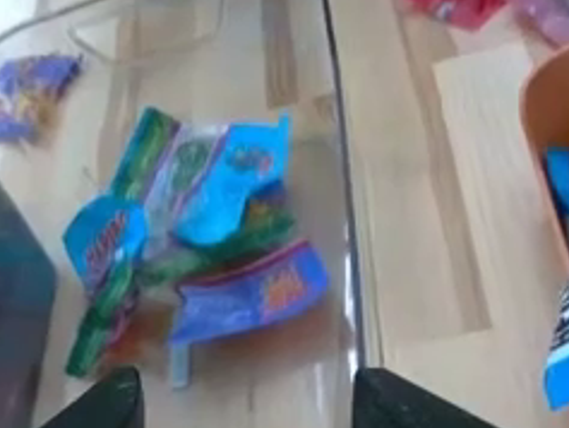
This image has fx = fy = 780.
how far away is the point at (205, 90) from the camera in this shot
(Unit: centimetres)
Estimated at 45.4 cm.
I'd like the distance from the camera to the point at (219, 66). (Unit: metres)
I'd estimate 0.462 m.
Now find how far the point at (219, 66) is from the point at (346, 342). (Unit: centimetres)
Roughly 20.4 cm in a straight line.
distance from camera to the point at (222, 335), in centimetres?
34.6 cm.
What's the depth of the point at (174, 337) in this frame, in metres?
0.326 m from the camera.
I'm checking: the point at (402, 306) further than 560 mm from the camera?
nope
